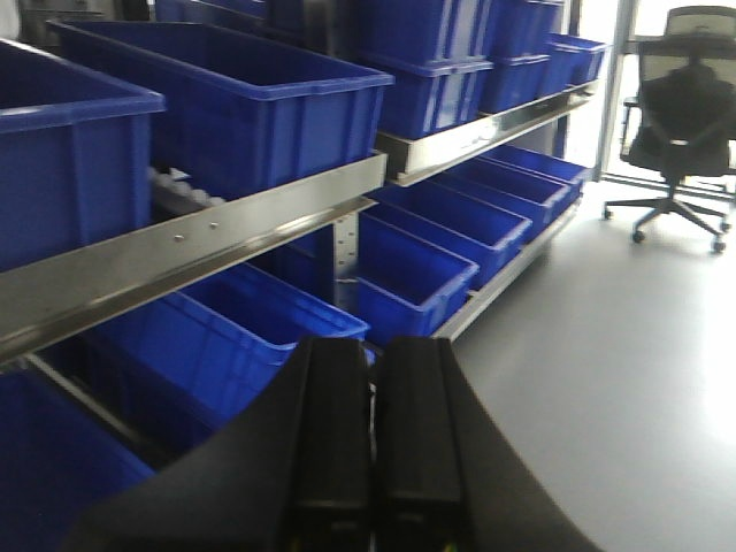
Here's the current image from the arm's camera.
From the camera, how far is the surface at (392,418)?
91 millimetres
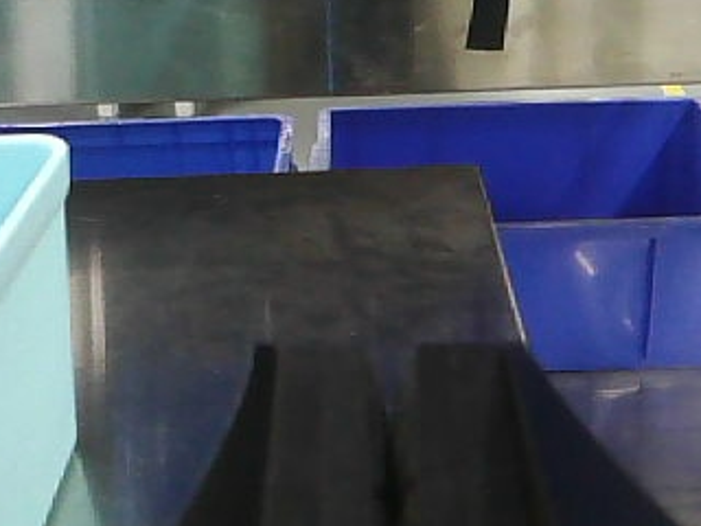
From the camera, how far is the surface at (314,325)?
432 millimetres
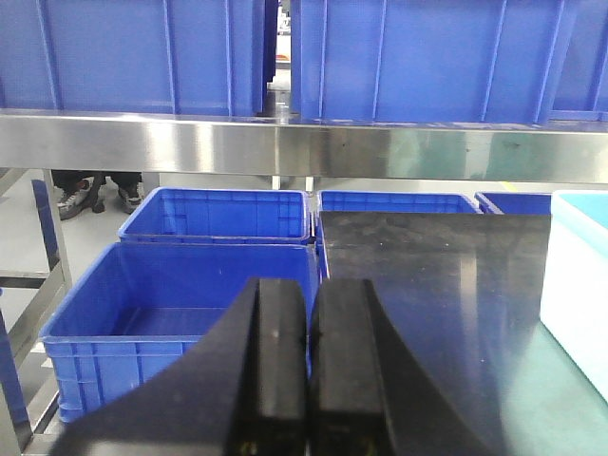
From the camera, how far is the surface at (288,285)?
117 millimetres
